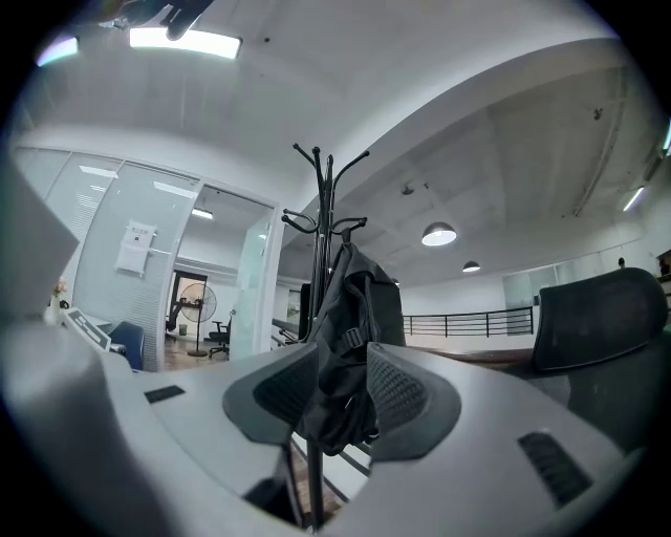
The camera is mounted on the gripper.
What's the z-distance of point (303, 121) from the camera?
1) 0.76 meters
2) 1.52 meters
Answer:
2) 1.52 meters
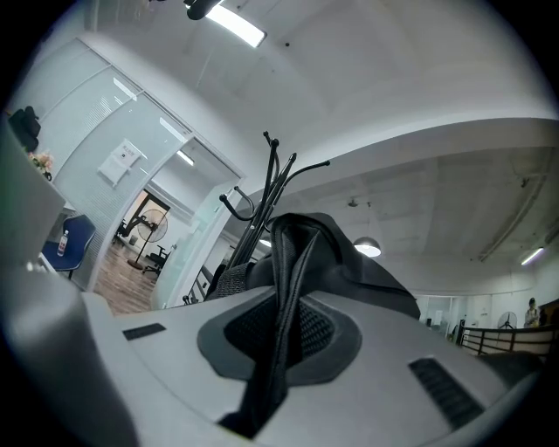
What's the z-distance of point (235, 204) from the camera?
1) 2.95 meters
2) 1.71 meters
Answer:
2) 1.71 meters
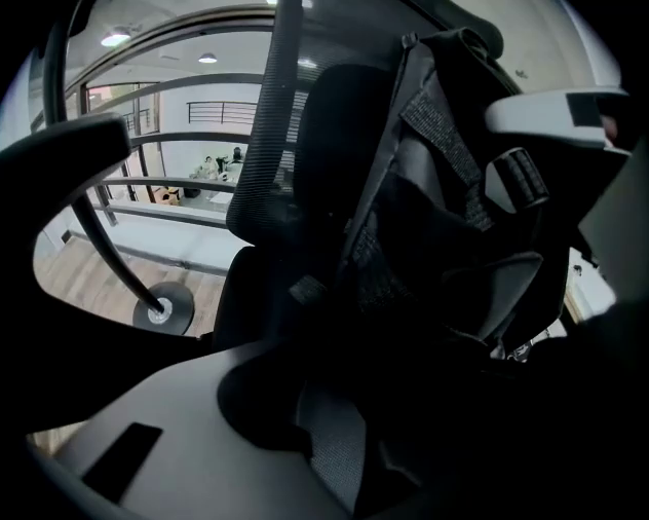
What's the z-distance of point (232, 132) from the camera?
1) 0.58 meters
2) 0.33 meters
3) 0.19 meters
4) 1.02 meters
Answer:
2) 0.33 meters
